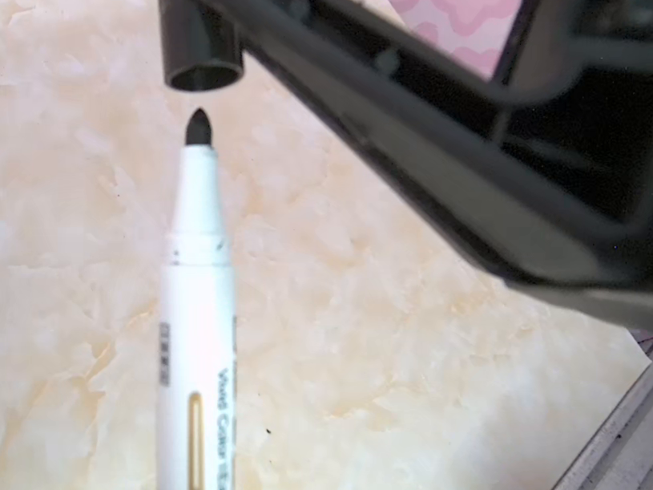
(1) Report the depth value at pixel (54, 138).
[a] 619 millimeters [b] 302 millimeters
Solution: b
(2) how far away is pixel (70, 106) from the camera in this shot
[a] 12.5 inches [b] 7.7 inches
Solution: a
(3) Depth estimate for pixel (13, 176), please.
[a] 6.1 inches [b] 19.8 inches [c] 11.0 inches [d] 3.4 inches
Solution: c
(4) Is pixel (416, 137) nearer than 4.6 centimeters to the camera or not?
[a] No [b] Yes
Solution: a
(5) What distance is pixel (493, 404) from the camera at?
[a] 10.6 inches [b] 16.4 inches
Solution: b
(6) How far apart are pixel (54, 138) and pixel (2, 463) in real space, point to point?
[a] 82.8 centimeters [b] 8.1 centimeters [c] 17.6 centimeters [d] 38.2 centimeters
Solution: c
